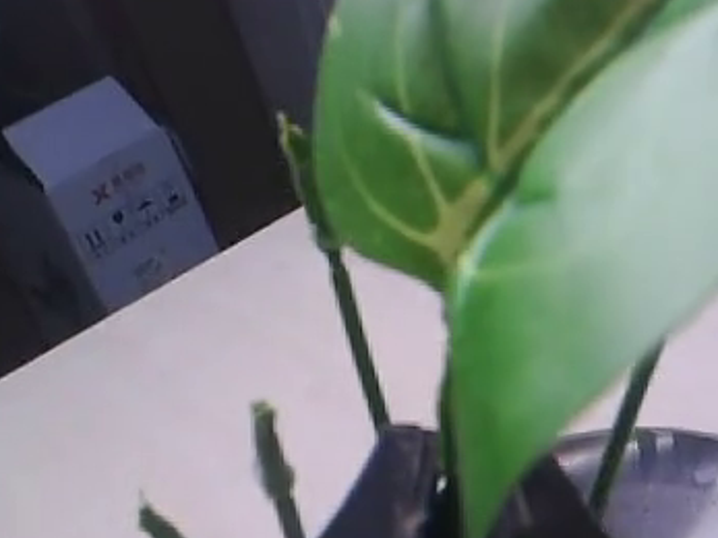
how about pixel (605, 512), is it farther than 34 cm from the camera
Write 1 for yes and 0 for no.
1

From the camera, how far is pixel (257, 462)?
About 61.9 cm.

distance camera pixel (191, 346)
About 77.2 cm.

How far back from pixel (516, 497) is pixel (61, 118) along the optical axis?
About 148.8 cm.

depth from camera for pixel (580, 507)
About 9.5 cm.

